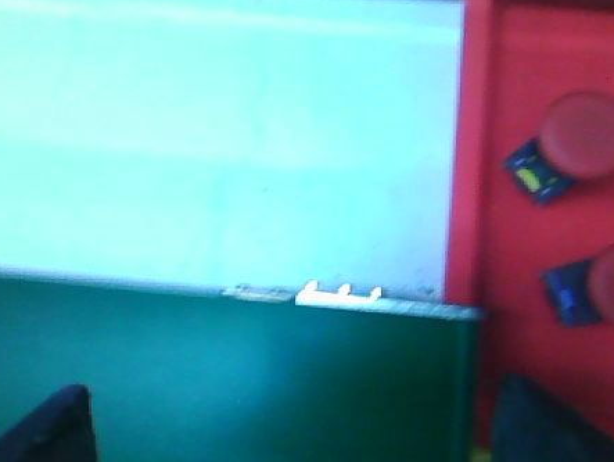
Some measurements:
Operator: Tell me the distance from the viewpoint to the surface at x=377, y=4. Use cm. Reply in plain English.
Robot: Around 37.7cm.
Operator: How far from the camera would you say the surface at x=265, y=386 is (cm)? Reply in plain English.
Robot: 28.9cm, roughly.
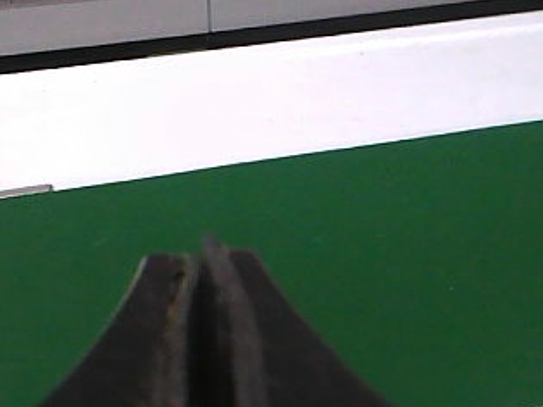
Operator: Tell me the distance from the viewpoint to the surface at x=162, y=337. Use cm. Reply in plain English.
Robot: Around 9.4cm.
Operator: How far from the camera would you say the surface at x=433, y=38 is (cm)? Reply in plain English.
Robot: 60.6cm, roughly.
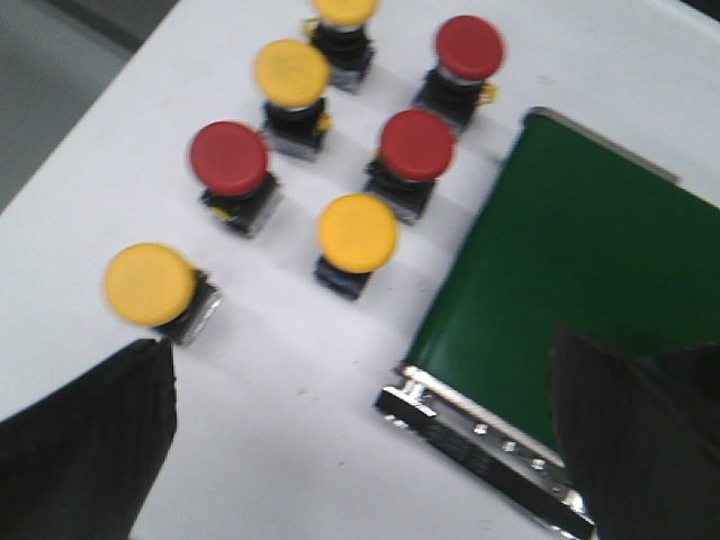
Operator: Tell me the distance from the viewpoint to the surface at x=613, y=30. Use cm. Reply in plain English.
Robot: Around 38.8cm.
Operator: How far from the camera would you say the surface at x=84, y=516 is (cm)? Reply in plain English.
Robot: 7.2cm, roughly.
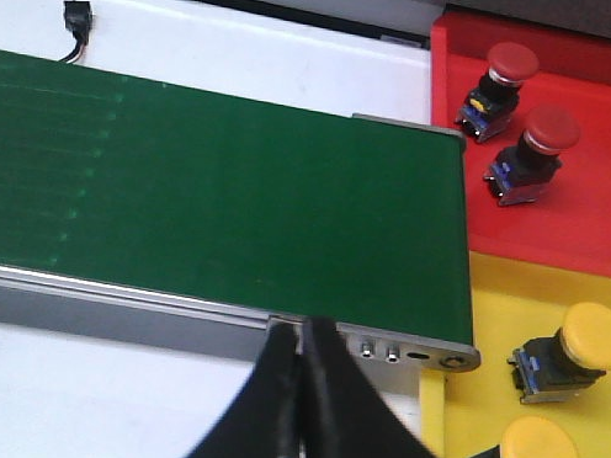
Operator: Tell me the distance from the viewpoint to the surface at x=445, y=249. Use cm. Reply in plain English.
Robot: Around 35.3cm.
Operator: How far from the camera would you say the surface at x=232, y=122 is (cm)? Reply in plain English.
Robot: 38.0cm, roughly.
